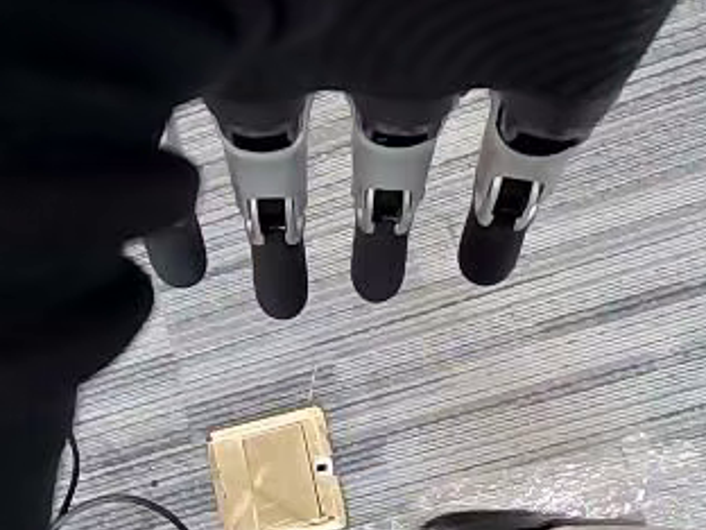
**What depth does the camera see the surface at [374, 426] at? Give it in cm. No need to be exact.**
about 59 cm

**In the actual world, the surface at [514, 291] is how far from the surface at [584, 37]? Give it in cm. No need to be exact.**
about 54 cm

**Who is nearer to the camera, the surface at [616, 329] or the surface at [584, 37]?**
the surface at [584, 37]

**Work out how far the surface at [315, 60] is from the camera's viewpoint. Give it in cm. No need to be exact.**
about 8 cm

